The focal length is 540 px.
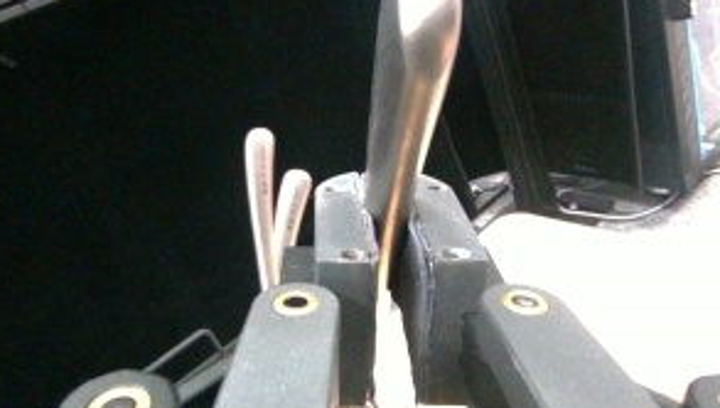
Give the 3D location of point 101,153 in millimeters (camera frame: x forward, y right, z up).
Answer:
(965, -480, 94)

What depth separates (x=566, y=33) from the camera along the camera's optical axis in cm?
123.4

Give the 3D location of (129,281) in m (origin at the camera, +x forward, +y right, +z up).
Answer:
(1.038, -0.458, -0.153)

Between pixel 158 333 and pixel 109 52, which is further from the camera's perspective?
pixel 158 333

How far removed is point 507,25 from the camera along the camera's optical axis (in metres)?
1.325

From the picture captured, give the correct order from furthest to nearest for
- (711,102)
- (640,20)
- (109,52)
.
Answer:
1. (711,102)
2. (640,20)
3. (109,52)

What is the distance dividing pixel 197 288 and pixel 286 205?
855mm

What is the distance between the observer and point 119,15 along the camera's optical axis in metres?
0.924

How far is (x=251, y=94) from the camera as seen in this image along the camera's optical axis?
1093mm

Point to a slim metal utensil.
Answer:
[414,50]

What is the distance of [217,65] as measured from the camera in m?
1.041

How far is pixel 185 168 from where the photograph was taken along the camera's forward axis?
105.4cm

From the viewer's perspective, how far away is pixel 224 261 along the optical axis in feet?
3.736

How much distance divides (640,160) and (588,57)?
0.285 m

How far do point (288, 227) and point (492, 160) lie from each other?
4.134ft

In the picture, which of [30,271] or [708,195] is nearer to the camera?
[30,271]

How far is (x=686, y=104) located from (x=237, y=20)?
1075 mm

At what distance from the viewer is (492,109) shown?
1.446 m
